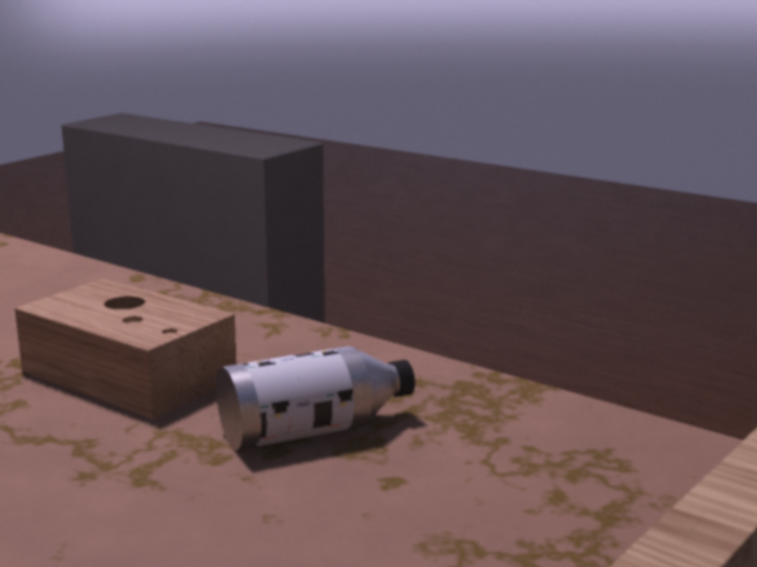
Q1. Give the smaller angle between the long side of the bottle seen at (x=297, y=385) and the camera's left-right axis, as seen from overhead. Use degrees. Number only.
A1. 25

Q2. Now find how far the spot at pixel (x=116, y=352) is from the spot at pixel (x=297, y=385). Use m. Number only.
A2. 0.175

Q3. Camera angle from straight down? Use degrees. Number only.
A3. 71

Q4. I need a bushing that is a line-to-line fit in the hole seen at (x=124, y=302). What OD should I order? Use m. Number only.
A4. 0.038

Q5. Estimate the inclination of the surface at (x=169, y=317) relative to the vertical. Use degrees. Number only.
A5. 90

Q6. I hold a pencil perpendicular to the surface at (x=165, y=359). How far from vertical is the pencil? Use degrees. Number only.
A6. 90

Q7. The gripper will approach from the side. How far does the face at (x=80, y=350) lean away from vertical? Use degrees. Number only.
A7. 0

